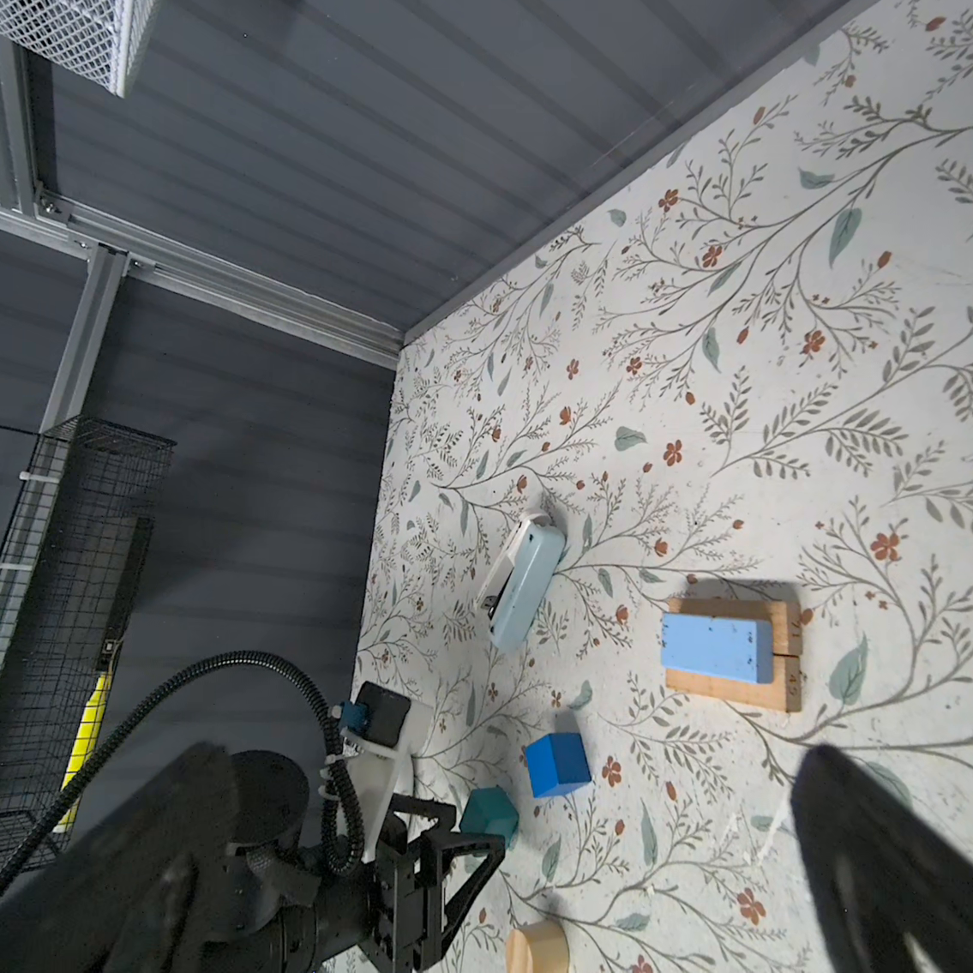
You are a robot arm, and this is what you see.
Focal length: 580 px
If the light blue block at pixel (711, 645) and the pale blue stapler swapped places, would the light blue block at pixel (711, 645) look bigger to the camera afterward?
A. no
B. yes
A
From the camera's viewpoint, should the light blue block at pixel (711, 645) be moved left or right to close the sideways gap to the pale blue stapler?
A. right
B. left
B
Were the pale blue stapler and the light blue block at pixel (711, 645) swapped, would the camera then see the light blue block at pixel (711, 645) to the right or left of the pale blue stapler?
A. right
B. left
B
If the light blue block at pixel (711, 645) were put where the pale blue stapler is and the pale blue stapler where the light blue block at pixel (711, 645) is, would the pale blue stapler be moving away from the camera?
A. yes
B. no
B
